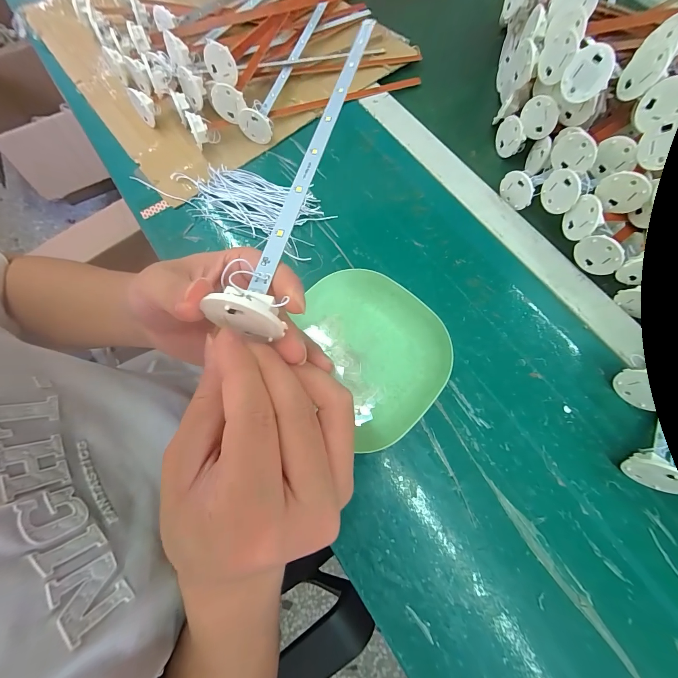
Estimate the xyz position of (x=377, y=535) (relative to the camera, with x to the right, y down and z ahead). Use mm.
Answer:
(30, 158, 245)

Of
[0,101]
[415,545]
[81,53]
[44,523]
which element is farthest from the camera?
[0,101]

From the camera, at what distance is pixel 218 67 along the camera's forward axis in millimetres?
338

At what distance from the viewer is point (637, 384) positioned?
253 mm

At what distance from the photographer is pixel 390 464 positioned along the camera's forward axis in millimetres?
259

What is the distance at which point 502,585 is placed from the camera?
9.14 inches

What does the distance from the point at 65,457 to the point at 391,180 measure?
37.5 centimetres

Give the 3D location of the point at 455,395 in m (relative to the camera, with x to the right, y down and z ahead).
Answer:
(0.104, 0.050, 0.273)

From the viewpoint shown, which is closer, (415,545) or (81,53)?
(415,545)

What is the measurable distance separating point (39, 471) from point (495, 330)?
1.155 feet

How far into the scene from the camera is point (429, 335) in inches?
10.78

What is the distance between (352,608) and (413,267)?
0.41 m

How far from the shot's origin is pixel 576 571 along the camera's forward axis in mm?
232

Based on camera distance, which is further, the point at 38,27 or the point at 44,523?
the point at 38,27

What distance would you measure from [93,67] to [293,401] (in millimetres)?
577

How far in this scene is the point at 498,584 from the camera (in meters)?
0.23

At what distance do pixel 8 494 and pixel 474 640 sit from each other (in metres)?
0.31

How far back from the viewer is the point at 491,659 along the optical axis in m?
0.22

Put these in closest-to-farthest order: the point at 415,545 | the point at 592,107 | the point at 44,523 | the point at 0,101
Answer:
the point at 44,523
the point at 415,545
the point at 592,107
the point at 0,101

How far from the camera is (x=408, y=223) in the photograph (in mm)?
327

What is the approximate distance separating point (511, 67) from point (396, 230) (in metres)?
0.27

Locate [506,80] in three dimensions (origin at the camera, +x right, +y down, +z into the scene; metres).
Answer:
(0.212, -0.326, 0.386)

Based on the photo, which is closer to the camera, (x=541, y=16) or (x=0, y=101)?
(x=541, y=16)
